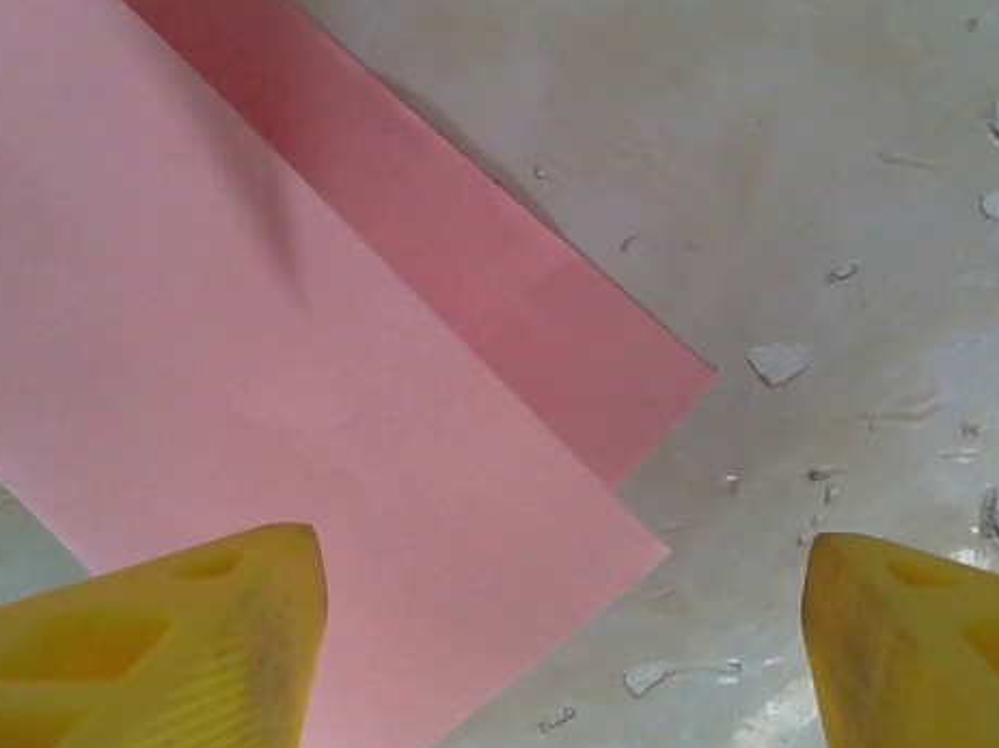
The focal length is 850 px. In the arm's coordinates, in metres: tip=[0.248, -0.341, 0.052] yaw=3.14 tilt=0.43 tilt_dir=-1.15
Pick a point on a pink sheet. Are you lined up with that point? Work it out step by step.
Pink sheet: at (540, 315)
Where the gripper would land: (610, 469)
Error right in the picture ≈ -0.011 m
Error up in the picture ≈ 0.024 m
Picture right, in the arm's axes = (cos(yaw), sin(yaw)) = (cos(3.14), sin(3.14)) = (-1.000, 0.002)
Picture up, in the arm's axes = (-sin(yaw), cos(yaw)) = (-0.002, -1.000)
Move = error right × picture right + error up × picture up = -0.011 × (-1.000, 0.002) + 0.024 × (-0.002, -1.000) = (0.011, -0.024) m
Goal = tip + move = (0.248, -0.341) + (0.011, -0.024) = (0.259, -0.365) m
Length of the move = √(0.011² + (-0.024)²) = 0.026 m
Lined up (within 0.02 m)? 0.026 ≥ 0.02, so no
